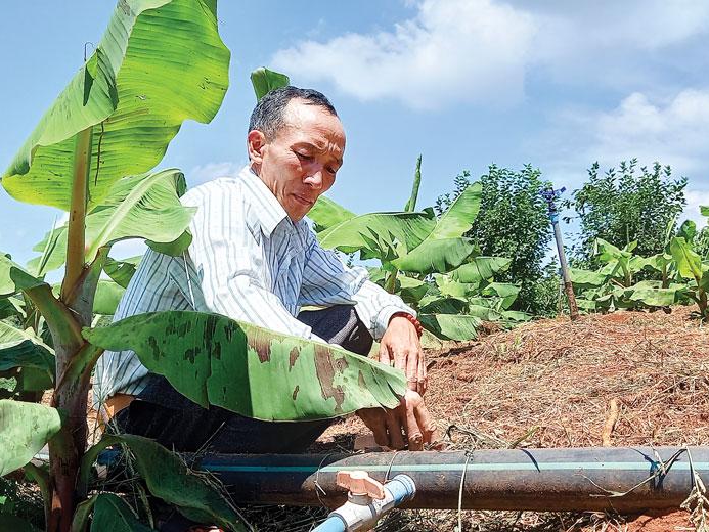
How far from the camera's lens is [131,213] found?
239 centimetres

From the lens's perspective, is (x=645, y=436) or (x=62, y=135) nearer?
(x=62, y=135)

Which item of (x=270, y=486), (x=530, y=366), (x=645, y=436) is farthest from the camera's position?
(x=530, y=366)

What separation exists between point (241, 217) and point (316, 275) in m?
0.78

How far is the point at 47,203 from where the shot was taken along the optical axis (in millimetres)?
2273

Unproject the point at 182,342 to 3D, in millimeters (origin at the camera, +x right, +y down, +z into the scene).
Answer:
(-443, 196, 1798)

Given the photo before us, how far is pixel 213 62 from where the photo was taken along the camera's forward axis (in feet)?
7.34

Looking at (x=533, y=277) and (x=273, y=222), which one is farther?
(x=533, y=277)

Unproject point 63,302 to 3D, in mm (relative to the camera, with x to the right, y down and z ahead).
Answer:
(-904, 113, 2170)

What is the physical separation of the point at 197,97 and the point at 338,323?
1024 millimetres

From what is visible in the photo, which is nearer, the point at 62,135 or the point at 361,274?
the point at 62,135

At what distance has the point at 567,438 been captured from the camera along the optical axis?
8.18ft

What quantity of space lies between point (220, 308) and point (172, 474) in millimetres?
498

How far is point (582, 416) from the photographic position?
2898 millimetres

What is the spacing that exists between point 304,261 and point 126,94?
3.30 feet

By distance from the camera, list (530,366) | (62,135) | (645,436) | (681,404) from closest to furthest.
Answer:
(62,135) < (645,436) < (681,404) < (530,366)

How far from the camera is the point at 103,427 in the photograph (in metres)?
2.57

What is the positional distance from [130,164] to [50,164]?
25 centimetres

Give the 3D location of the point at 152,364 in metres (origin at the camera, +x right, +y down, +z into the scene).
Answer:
(-0.51, 0.25, 1.77)

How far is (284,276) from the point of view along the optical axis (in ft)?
8.77

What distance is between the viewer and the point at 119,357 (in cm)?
243

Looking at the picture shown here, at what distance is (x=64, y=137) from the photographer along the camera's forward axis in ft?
5.45

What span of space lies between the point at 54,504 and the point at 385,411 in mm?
1050
